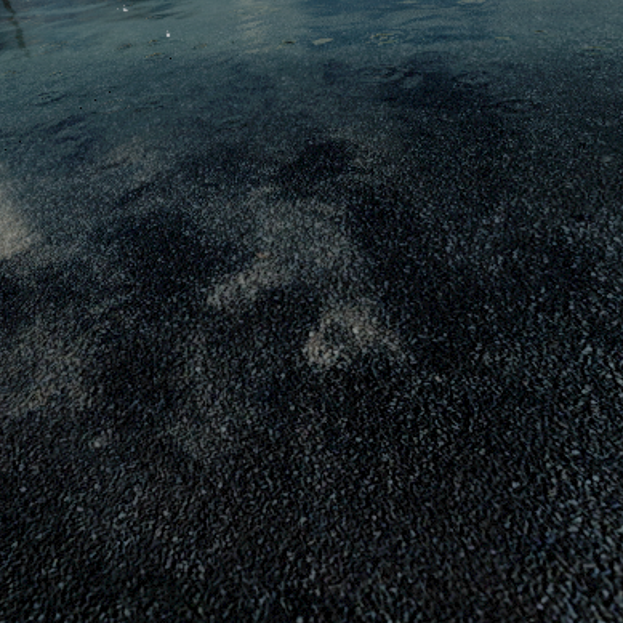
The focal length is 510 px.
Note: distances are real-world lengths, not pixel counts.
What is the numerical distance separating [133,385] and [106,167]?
4.19 ft

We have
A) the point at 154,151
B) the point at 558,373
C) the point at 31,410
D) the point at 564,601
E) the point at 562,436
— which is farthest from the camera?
the point at 154,151

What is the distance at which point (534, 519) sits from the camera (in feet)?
2.71

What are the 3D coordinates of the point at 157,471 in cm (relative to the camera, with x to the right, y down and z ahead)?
(-29, 31, 98)

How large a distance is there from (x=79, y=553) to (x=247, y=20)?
3953 mm

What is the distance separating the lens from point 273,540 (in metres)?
0.85

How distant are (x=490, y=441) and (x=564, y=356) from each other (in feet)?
0.91

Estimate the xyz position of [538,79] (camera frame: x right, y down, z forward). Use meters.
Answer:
(1.00, -1.03, 2.26)

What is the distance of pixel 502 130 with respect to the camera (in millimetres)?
1916

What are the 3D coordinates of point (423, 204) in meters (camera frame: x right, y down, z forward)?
(0.35, -0.33, 1.59)

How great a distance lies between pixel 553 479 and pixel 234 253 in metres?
1.01

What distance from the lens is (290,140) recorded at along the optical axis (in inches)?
81.9

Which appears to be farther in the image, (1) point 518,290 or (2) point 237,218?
(2) point 237,218

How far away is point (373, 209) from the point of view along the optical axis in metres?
1.60

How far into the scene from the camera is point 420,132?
1.99m

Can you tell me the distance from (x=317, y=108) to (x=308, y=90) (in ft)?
0.84

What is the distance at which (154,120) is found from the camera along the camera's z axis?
7.99 ft

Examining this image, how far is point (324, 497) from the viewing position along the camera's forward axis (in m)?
0.90

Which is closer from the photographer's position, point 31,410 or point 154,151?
point 31,410

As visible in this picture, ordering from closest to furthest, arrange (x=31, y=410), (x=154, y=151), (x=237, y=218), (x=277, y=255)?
(x=31, y=410)
(x=277, y=255)
(x=237, y=218)
(x=154, y=151)

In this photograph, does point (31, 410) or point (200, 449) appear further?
point (31, 410)

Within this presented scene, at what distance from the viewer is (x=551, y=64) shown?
238 centimetres

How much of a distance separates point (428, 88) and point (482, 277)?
1396mm
